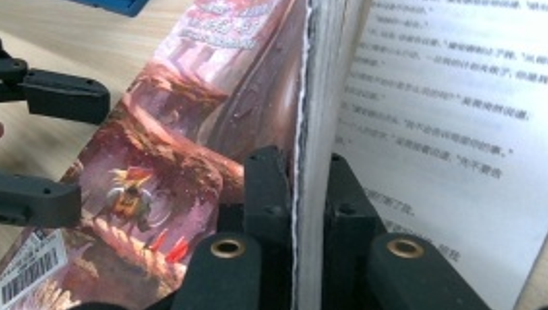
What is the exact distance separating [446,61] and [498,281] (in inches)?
3.10

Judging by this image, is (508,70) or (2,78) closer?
(508,70)

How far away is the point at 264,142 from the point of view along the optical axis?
160 millimetres

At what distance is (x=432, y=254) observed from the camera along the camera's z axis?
7.0 cm

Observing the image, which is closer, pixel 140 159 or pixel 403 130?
pixel 403 130

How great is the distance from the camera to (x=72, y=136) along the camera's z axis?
0.23 m

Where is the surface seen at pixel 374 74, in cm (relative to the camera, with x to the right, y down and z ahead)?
(3.9, -3.1, 16.5)

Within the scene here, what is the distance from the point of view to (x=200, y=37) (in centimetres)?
21.0

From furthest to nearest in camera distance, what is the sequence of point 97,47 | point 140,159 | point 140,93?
1. point 97,47
2. point 140,93
3. point 140,159

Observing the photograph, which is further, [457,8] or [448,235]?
[457,8]

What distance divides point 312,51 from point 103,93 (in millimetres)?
162

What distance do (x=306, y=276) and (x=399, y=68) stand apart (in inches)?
4.29

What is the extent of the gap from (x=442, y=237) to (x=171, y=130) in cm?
11.8

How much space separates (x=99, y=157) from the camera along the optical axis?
0.651 feet

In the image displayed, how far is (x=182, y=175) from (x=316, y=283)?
0.10m

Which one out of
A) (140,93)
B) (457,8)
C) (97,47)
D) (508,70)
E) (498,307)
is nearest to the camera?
(498,307)

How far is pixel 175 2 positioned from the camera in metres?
0.25

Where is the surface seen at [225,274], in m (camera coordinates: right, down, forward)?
(-0.007, 0.018, 0.064)

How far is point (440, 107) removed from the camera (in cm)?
14.8

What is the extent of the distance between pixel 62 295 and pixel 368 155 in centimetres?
13.7

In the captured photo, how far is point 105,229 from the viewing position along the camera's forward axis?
17.6 cm

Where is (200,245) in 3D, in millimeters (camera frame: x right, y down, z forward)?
(-13, 15, 72)

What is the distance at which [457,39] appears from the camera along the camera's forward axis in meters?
0.16
